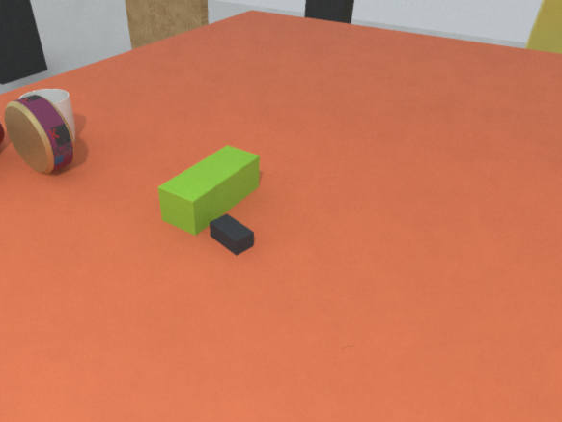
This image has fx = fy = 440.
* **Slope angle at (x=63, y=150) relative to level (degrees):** 82 deg
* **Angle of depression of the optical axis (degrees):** 34 deg
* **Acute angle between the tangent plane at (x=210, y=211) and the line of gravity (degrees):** 0 deg
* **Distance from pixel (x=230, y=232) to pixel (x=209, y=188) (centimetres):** 4.9 centimetres
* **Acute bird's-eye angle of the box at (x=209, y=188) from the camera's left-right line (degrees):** 59 deg
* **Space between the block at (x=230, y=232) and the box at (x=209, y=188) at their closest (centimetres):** 1.1 centimetres
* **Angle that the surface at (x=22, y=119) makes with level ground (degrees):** 89 deg
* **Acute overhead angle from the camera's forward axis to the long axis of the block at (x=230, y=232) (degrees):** 47 deg
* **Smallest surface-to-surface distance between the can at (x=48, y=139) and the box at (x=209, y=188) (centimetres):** 14.2 centimetres
